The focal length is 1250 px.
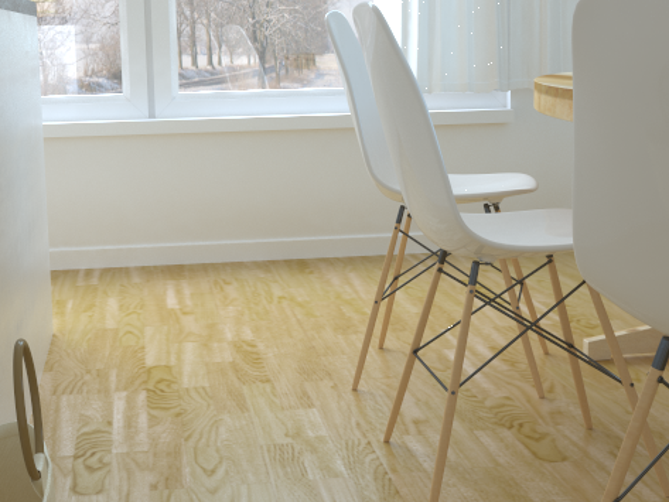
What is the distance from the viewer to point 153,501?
231 centimetres

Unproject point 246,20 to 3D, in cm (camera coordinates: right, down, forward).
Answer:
(-33, -87, 468)

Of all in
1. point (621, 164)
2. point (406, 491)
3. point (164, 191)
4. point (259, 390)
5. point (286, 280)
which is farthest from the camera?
point (164, 191)

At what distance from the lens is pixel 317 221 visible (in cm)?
476

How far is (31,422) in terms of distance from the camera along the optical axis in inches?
110

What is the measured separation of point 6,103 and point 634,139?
1.49 m

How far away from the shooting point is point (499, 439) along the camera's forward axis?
2633 millimetres

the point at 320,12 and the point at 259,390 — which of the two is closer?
the point at 259,390

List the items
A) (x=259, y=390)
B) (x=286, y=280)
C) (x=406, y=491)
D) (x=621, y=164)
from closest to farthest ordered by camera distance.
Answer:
1. (x=621, y=164)
2. (x=406, y=491)
3. (x=259, y=390)
4. (x=286, y=280)

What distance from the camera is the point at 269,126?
15.1ft

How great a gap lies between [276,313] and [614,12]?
2474mm

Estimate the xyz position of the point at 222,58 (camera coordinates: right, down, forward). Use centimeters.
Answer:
(-42, -73, 469)

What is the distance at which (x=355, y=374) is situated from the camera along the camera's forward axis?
9.85ft

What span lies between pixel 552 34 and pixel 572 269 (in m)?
0.89

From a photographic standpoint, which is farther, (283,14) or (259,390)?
(283,14)

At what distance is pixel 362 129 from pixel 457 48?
181 cm

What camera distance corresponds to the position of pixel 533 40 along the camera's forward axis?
467 cm

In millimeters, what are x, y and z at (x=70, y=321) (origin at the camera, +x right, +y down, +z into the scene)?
(-800, 213, 3777)

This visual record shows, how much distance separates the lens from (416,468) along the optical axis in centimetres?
246

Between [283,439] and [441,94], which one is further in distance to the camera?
[441,94]

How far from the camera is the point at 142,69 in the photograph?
15.1ft

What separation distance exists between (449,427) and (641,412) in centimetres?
59

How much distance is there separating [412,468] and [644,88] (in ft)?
3.90
